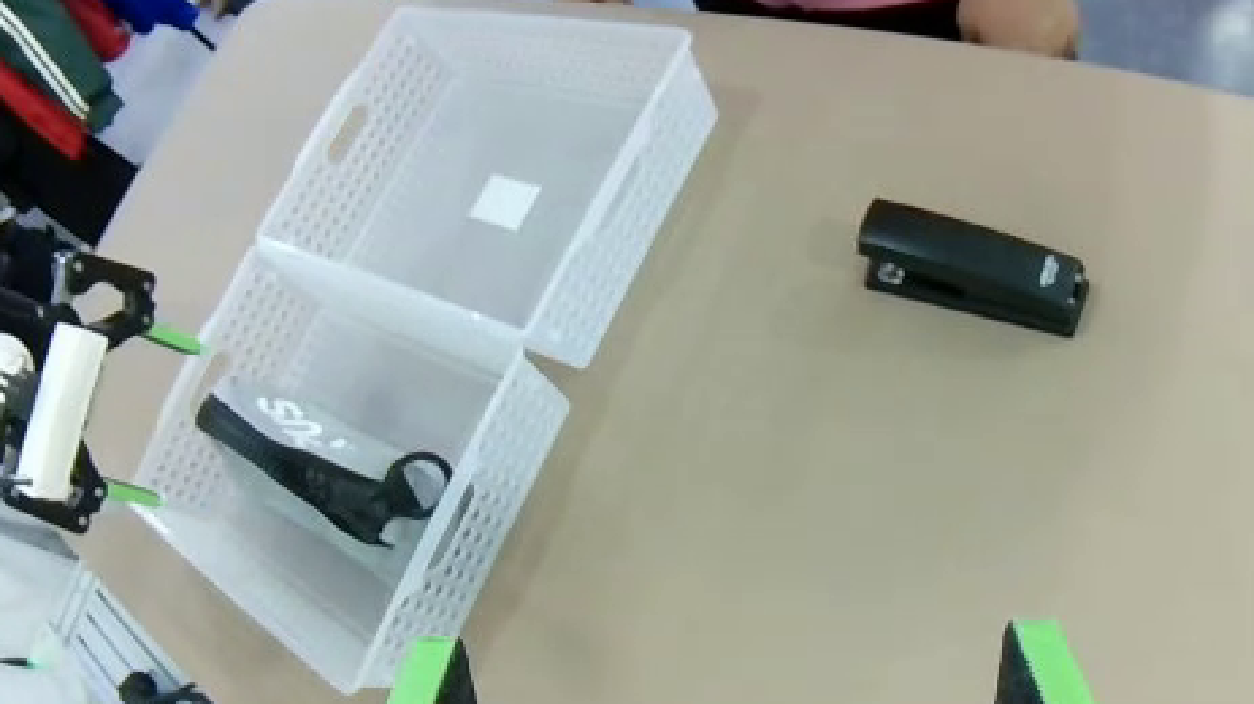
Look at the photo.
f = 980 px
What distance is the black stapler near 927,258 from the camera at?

476 millimetres.

